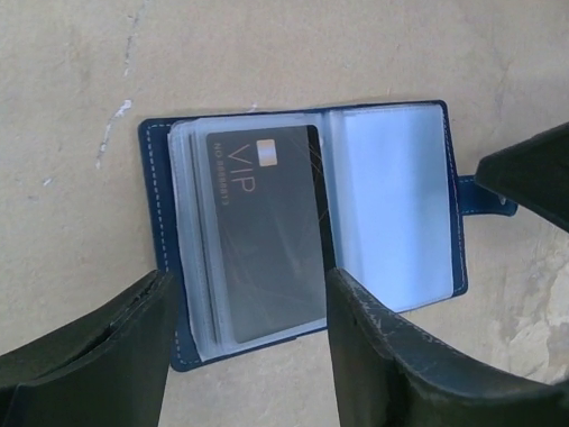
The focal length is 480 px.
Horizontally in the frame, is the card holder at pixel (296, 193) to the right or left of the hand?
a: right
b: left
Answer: a
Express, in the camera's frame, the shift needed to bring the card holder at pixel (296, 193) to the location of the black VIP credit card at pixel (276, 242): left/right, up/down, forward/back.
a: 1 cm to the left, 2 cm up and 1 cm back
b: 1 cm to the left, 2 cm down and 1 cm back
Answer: b
